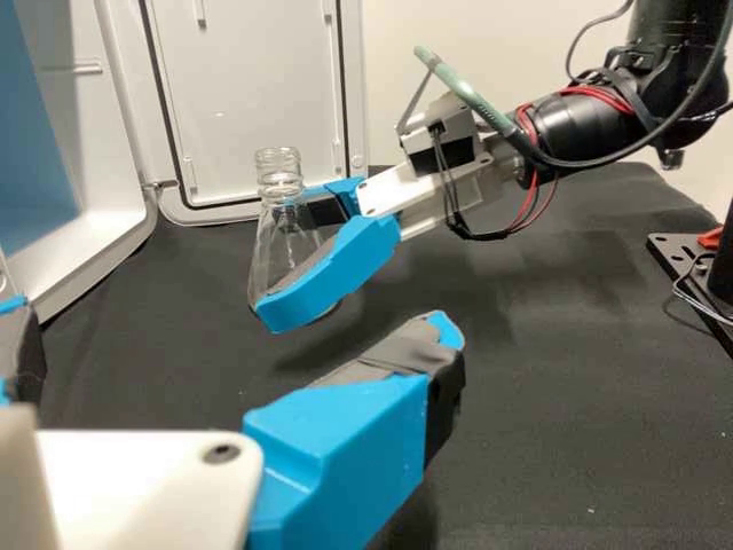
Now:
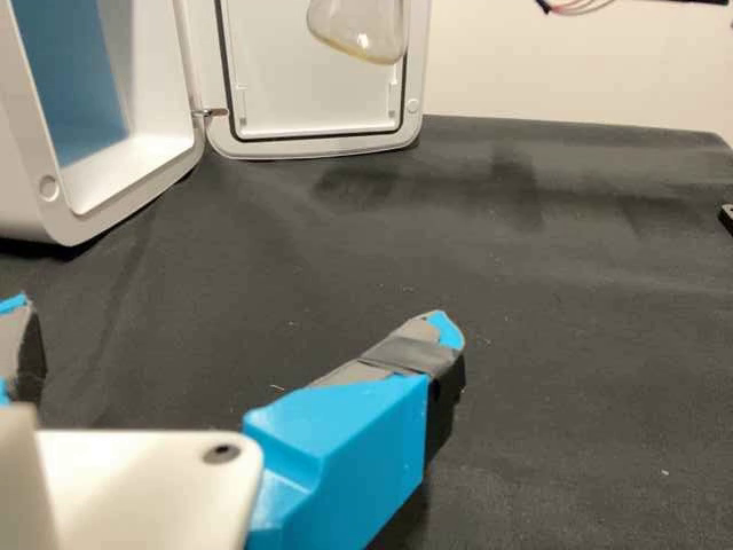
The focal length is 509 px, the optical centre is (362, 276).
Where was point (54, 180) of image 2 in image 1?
[1, 272]
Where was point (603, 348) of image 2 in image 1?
[538, 387]
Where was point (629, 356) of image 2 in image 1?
[562, 393]
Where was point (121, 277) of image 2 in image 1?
[72, 361]
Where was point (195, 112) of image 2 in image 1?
[145, 186]
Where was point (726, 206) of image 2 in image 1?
[652, 235]
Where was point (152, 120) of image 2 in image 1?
[103, 198]
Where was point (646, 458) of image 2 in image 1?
[577, 495]
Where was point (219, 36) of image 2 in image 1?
[163, 114]
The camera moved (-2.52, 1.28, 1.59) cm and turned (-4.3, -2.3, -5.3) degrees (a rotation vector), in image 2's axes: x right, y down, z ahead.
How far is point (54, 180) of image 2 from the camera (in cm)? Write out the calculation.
In image 1: (1, 272)
Lens distortion: too large to triangulate
Depth by eye ≈ 37.5 cm
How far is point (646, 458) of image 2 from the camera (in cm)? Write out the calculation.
In image 1: (577, 495)
Lens distortion: small
With the camera's turn undone = (577, 495) rotated by (4.3, 2.3, 5.3) degrees = (575, 474)
Shift in x = 575 - 646 = -71 px
Pixels from centre = 575 - 362 = 213 px
Depth = (focal length · move right - pixels from centre · move ahead) / shift = (509 · (-2.52) - 213 · 1.59) / (-71) = (-1282.68 - 338.67) / (-71) = -1621.35 / (-71) = 22.8 cm
